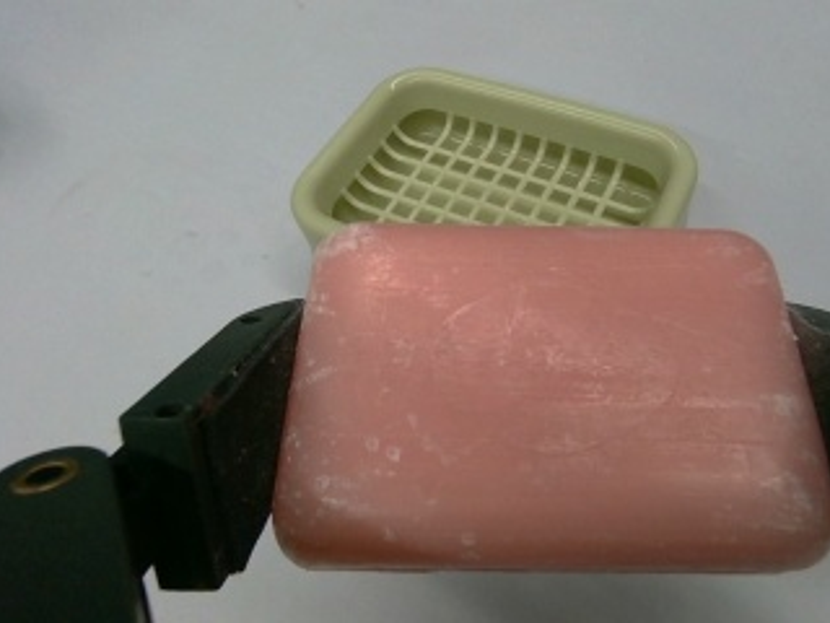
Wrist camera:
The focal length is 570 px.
- How wide do my fingers need to spread to hold the soap located at (551, 419)?
- approx. 4.9cm
- Tell me the actual length of the soap located at (551, 419).
- approx. 7.2cm
